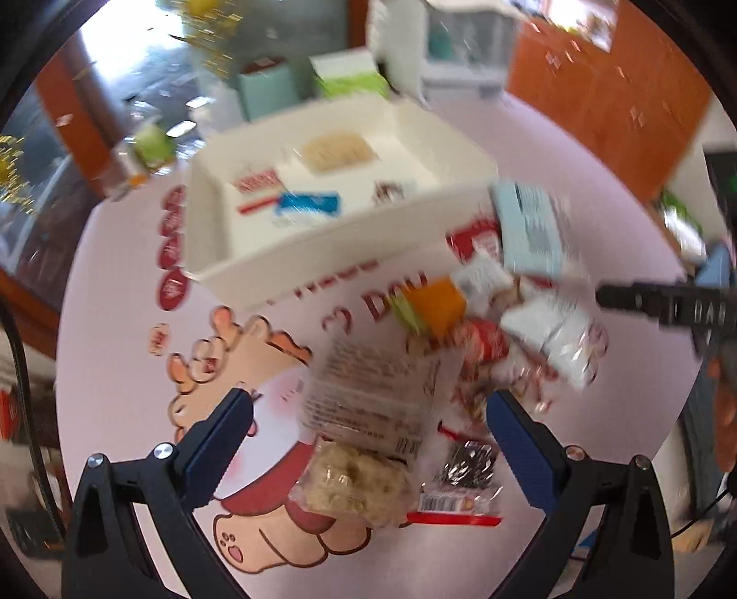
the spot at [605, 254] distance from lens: 30.4 cm
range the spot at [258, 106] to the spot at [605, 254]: 64.6 cm
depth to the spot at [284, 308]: 27.8 cm
